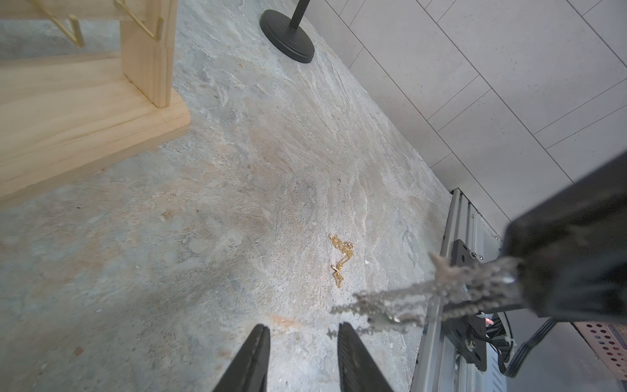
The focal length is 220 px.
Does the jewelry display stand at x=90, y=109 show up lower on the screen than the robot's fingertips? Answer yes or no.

No

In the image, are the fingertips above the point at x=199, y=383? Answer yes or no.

Yes

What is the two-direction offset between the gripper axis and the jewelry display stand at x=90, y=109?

Left by 6.2 in / up by 2.9 in

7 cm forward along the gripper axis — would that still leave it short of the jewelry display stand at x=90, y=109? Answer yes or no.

Yes

